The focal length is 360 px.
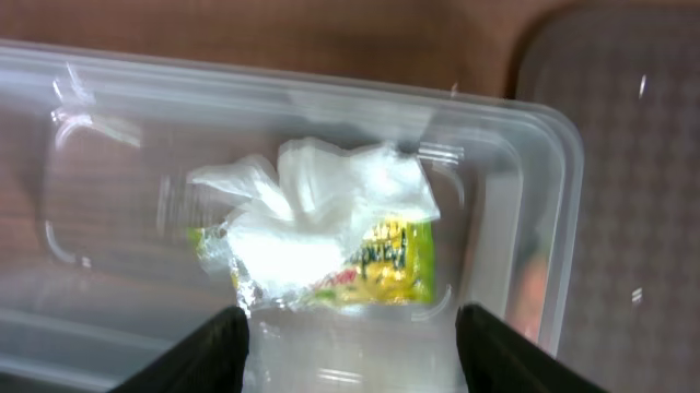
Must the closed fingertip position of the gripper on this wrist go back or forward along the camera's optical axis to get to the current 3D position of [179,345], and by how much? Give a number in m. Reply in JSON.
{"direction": "back", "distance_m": 0.026}

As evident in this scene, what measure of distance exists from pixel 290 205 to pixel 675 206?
229 millimetres

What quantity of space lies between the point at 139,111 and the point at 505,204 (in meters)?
0.248

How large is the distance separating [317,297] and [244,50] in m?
0.167

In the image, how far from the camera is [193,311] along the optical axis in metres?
0.241

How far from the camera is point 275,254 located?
185mm

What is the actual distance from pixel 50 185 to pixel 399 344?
26.5 centimetres

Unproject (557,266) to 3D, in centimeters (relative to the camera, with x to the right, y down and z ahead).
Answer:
(11.9, 4.1, 20.6)

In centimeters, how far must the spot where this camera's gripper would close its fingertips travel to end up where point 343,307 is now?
14.3

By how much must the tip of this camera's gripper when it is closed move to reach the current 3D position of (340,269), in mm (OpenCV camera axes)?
(-6, 7, 104)

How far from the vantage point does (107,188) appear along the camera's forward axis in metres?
0.244

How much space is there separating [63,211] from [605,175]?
14.14 inches

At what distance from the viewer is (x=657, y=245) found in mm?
213

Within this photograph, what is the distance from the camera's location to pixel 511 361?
65mm

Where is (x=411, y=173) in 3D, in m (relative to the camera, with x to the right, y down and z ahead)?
(0.036, -0.014, 0.216)

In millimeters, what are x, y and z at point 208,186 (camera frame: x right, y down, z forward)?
(-95, -7, 235)

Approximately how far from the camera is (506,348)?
0.068 metres

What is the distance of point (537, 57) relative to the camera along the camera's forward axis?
0.703 ft

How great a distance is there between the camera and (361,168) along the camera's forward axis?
0.212 meters

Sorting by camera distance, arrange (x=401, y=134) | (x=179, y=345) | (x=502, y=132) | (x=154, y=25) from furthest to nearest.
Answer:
(x=154, y=25), (x=401, y=134), (x=502, y=132), (x=179, y=345)

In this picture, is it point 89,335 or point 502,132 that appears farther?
point 89,335

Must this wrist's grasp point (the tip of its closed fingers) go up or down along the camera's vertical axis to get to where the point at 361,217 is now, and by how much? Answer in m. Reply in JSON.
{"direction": "up", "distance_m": 0.021}

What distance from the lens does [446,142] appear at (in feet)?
0.689

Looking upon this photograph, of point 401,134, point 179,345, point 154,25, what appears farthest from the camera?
point 154,25

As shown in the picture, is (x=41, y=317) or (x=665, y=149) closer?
(x=665, y=149)

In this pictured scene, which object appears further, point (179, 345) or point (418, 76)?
point (418, 76)

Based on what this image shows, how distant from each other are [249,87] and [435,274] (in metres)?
0.161
